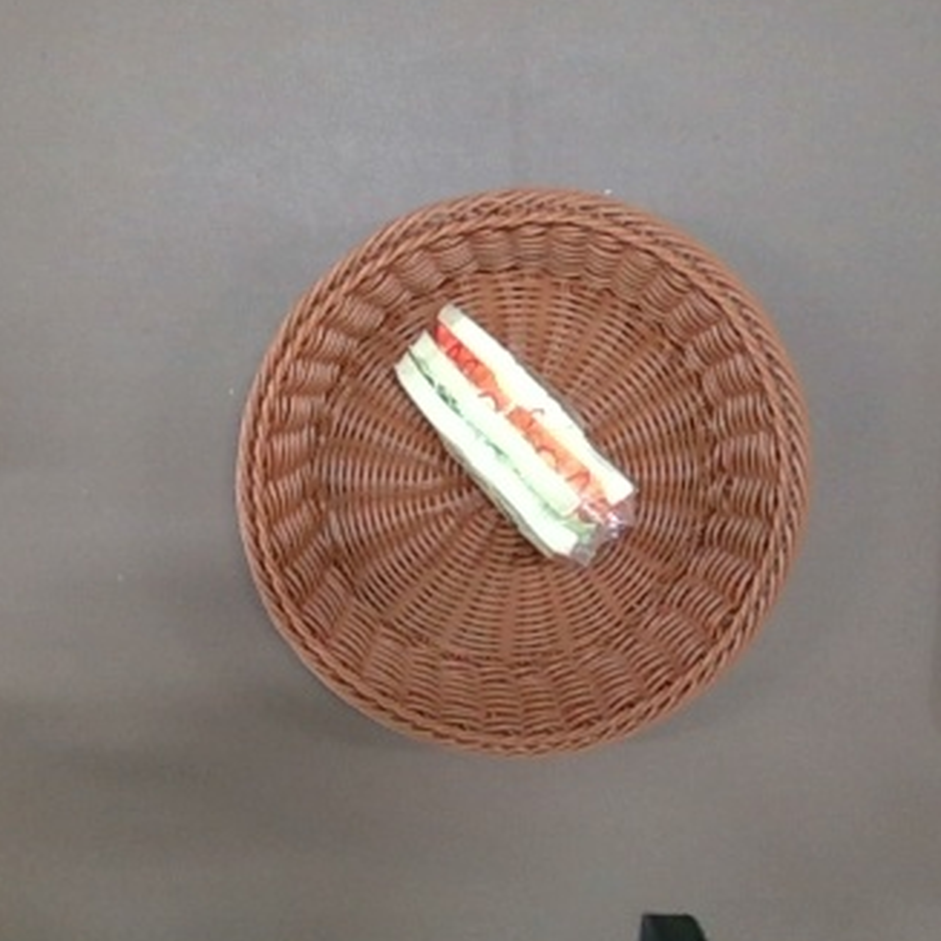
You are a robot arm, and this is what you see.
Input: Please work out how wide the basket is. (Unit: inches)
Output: 11.5
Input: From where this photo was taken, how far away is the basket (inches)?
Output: 24.5
